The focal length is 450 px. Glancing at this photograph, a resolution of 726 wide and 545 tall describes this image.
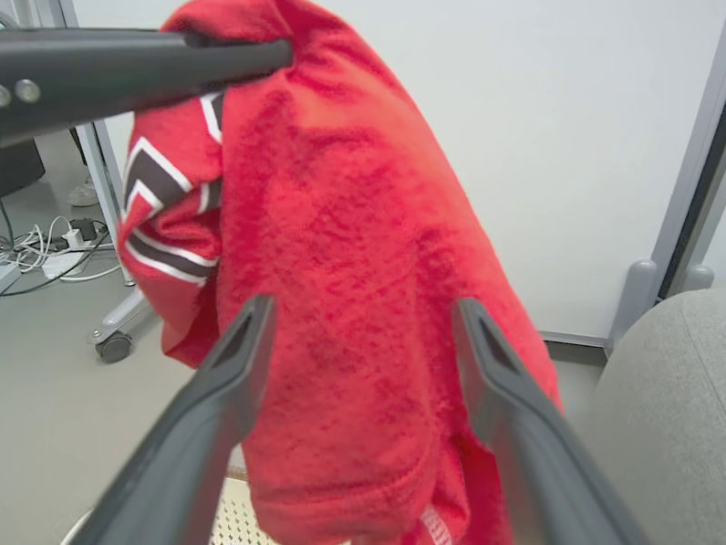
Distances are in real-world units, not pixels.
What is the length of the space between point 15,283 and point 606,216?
54.71 inches

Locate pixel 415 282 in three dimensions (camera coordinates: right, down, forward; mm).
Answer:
(13, 3, 115)

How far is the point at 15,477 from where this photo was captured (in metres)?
0.654

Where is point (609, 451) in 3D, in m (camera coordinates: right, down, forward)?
(0.245, 0.178, 0.430)

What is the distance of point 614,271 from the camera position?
2.356 feet

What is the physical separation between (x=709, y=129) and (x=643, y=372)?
0.392 meters

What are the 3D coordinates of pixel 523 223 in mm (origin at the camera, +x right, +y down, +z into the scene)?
(258, -79, 715)

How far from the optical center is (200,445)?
0.067 meters

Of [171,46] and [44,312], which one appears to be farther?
[44,312]

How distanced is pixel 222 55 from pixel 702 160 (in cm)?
71.5

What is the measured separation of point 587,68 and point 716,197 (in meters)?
0.267

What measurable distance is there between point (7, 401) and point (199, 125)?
0.951 meters

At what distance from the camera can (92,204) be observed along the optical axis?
66.10 inches

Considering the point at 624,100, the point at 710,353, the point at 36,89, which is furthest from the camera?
the point at 624,100

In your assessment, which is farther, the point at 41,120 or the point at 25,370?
the point at 25,370

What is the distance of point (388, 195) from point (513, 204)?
0.640m

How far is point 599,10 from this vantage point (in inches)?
21.80

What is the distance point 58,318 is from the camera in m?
1.015

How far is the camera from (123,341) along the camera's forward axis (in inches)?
34.59

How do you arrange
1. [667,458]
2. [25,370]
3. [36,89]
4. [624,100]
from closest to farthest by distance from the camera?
[36,89], [667,458], [624,100], [25,370]

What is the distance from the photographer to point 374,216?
0.114 m

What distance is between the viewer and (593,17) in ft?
1.838

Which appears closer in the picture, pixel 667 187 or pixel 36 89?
pixel 36 89
